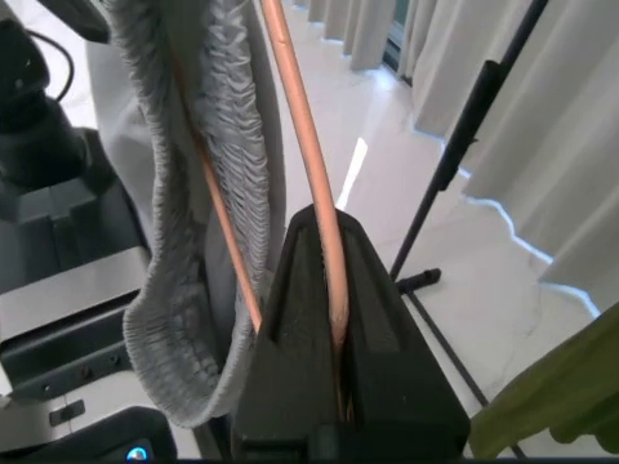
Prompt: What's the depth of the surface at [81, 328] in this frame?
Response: 0.376 meters.

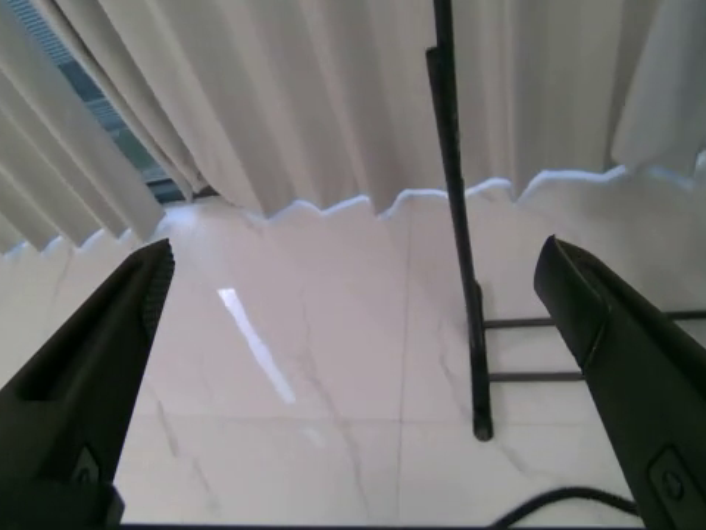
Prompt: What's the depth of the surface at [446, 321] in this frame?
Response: 1.264 meters.

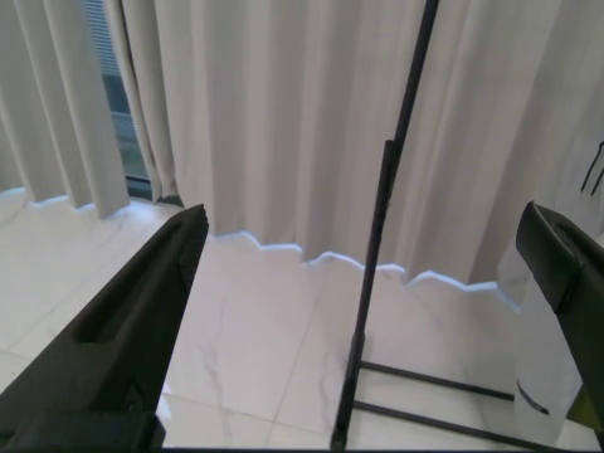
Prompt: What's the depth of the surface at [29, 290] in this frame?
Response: 1.474 meters.

